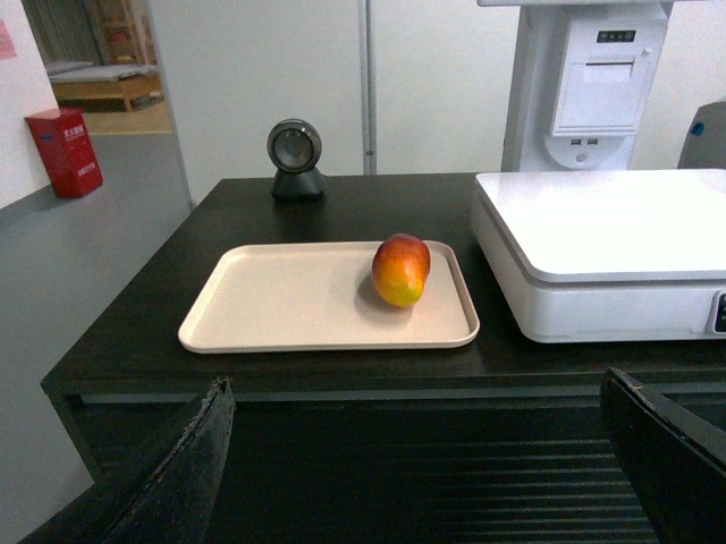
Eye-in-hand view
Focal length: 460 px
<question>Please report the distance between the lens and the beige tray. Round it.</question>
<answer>53 centimetres</answer>
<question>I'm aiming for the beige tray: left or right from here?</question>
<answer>left</answer>
